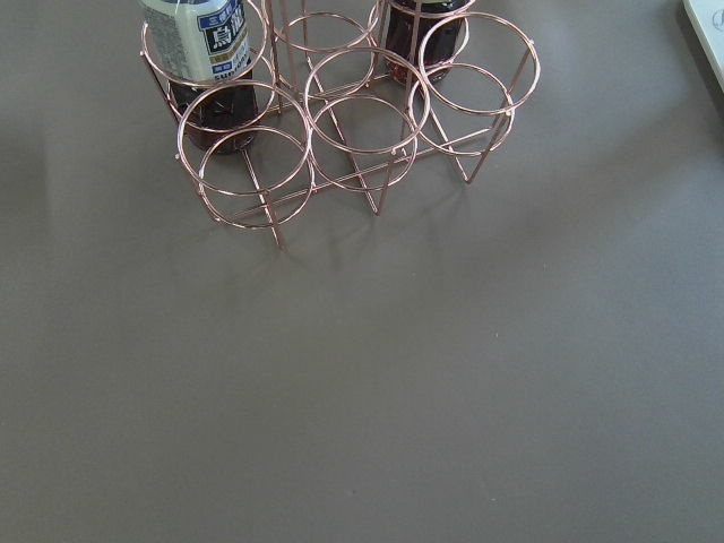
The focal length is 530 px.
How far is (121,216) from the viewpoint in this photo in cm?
44.8

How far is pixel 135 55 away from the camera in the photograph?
494mm

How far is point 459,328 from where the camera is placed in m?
0.437

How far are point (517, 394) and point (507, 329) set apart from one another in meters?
0.053

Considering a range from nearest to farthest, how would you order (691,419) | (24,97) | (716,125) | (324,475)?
1. (324,475)
2. (691,419)
3. (24,97)
4. (716,125)

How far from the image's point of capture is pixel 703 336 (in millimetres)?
447

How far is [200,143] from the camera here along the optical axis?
439 millimetres

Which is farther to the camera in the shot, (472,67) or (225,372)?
(472,67)

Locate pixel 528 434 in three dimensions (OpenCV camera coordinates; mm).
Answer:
(131, 127, 415)

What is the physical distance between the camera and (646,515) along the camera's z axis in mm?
403

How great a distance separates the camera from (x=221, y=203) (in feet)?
1.495

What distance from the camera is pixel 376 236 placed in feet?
1.495

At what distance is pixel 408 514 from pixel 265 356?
0.532 ft

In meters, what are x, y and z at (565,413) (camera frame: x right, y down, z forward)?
(0.162, 0.111, 0.421)

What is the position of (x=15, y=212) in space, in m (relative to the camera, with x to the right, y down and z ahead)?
(-0.294, -0.053, 0.443)

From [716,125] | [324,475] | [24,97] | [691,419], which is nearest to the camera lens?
[324,475]

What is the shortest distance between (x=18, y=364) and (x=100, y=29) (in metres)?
0.318

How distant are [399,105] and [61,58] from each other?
0.319m

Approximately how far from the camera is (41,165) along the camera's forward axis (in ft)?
1.499

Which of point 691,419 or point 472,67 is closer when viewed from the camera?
point 691,419

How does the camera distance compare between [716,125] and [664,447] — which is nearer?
[664,447]

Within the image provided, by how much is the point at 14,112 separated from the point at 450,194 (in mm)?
399

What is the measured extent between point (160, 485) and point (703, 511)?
0.416 m
